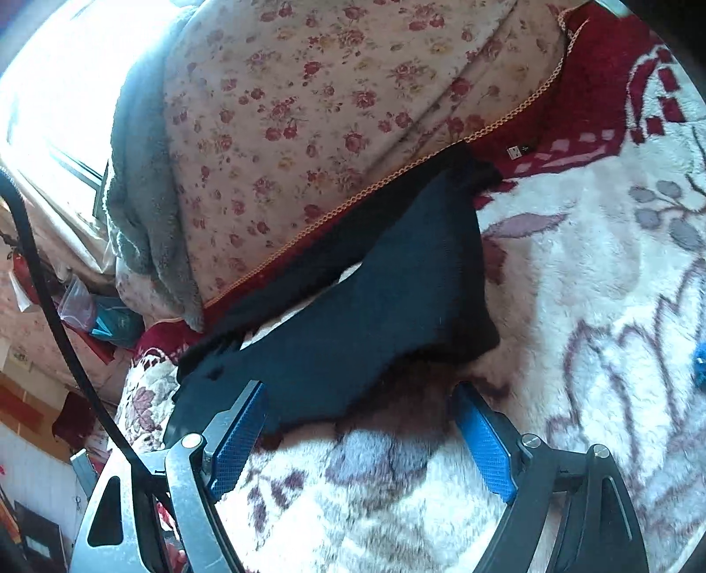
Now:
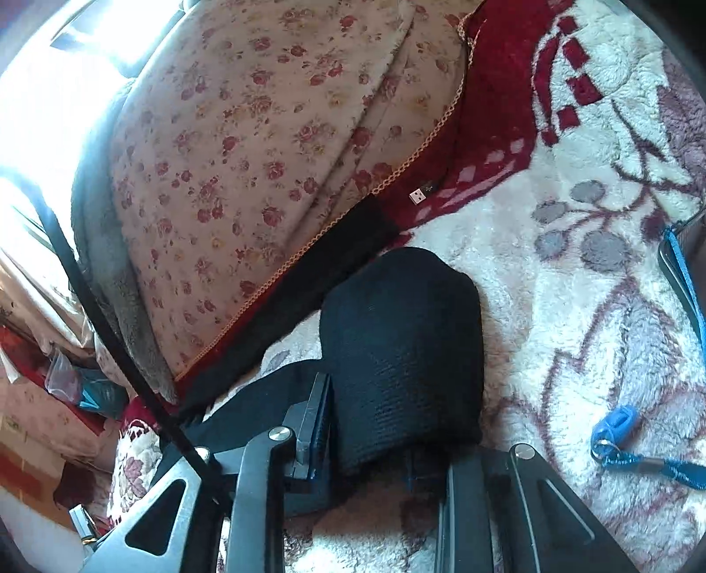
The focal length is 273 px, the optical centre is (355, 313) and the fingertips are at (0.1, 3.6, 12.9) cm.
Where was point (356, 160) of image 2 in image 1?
[453, 107]
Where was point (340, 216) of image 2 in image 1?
[428, 156]
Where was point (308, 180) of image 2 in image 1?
[401, 114]
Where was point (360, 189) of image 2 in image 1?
[452, 134]
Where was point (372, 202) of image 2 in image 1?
[466, 148]
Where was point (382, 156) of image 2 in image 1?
[478, 109]
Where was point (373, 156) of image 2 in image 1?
[469, 107]
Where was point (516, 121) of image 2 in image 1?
[609, 114]
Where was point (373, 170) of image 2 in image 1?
[467, 120]
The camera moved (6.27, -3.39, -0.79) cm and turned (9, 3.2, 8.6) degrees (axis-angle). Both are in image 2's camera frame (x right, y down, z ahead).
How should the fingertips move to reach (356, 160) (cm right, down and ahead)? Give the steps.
Same point in image 1: (453, 107)
Lens distortion: too large to triangulate
Estimated depth: about 28.0 cm
Right of the camera: about 0.1 cm
Down from the camera: about -17.6 cm
From the fingertips = (right, down, depth) - fingertips = (0.1, -17.6, 28.0) - (0.1, 3.6, 12.9) = (0.0, -21.2, 15.1) cm
Between the fingers? no
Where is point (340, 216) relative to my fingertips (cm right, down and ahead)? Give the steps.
Same point in image 1: (428, 156)
Lens distortion: too large to triangulate
Estimated depth: about 31.6 cm
Right of the camera: about -1.8 cm
Down from the camera: about -11.7 cm
From the fingertips = (right, down, depth) - fingertips = (-1.8, -11.7, 31.6) - (0.1, 3.6, 12.9) = (-1.9, -15.3, 18.7) cm
Between the fingers? no
